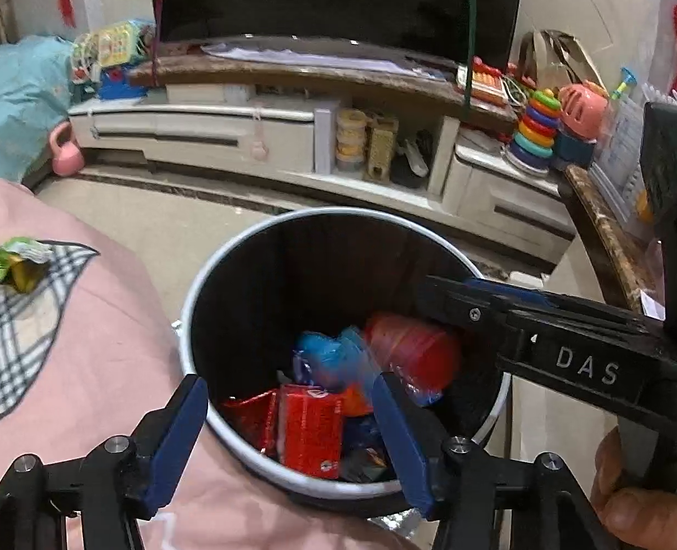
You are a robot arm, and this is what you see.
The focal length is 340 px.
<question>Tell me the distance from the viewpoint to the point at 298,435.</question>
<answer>approximately 164 millimetres</answer>
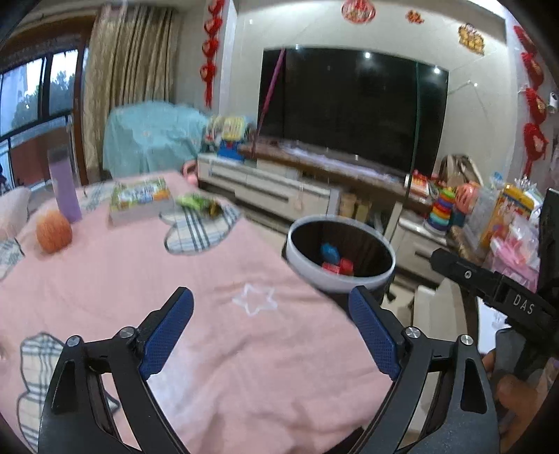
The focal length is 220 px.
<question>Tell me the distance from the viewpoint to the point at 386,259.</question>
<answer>approximately 362 millimetres</answer>
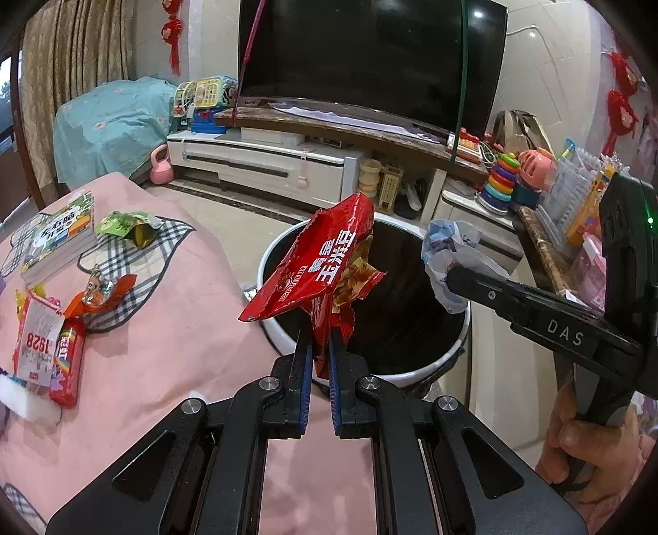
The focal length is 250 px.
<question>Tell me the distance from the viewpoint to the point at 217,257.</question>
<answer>approximately 286 millimetres</answer>
